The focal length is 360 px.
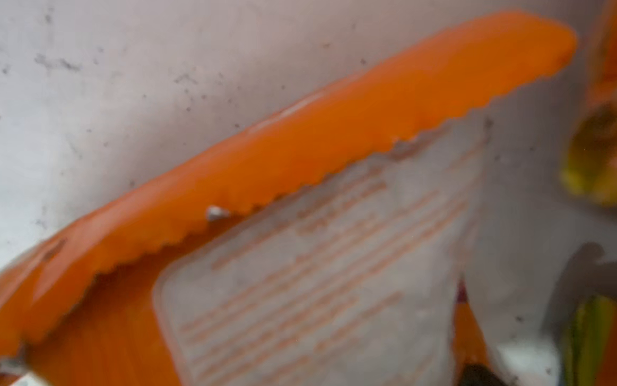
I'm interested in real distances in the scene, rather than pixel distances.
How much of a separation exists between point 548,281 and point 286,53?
0.292ft

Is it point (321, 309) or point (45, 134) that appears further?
point (45, 134)

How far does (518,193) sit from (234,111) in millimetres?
73

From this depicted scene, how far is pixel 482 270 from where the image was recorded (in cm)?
9.9

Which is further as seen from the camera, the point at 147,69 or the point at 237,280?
the point at 147,69

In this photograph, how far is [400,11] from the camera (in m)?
0.077

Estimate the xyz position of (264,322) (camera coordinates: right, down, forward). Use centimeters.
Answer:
(-0.6, 1.7, 5.0)

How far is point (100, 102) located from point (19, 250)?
0.048 meters

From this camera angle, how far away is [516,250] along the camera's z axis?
0.320 feet

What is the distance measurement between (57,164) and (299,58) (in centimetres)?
6.6

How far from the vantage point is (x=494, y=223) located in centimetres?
9.5

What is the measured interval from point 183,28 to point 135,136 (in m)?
0.027

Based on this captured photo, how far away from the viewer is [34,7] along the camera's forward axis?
0.075 meters

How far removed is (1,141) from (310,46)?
8.0 centimetres

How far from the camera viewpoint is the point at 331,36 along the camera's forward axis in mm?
79

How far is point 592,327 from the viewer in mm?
90

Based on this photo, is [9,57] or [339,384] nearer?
[339,384]

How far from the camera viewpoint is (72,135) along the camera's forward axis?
85 mm

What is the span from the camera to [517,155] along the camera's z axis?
0.292 feet

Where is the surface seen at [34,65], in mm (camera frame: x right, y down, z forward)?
(-65, -28, 79)

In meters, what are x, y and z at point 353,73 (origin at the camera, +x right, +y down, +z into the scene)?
(0.010, -0.025, 0.082)
